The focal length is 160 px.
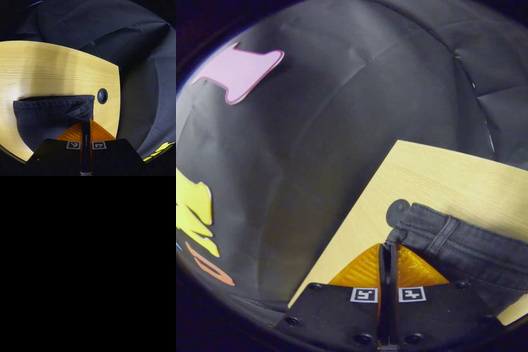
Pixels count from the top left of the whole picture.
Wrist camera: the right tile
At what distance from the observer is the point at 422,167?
26.0 cm

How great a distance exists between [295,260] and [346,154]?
0.390 meters

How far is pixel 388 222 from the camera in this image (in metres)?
0.260

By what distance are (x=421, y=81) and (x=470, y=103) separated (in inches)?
9.87

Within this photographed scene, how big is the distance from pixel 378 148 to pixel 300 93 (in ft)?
0.828

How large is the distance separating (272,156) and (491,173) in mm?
377

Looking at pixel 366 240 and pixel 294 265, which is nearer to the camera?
pixel 366 240

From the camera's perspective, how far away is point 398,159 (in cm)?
33.7

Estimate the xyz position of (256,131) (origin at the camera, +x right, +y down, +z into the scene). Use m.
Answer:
(-0.198, -0.099, 0.262)

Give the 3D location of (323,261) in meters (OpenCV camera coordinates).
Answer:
(-0.097, 0.275, 0.387)

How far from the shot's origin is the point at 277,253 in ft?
1.209

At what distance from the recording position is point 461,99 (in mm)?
366

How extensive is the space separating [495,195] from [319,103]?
372 mm

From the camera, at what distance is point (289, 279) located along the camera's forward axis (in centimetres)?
41.5

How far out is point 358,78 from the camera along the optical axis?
328 mm

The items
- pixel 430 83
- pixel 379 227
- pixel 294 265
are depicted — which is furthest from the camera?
pixel 294 265

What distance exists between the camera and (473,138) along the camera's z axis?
47.0cm

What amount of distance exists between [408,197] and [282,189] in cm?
26.5

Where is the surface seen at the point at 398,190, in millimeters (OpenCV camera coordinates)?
(86, 31, 283)

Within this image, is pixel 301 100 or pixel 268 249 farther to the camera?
pixel 268 249

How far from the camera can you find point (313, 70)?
0.282m

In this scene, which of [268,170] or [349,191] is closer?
[268,170]

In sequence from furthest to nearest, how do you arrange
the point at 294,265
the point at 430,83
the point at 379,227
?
the point at 294,265 → the point at 430,83 → the point at 379,227
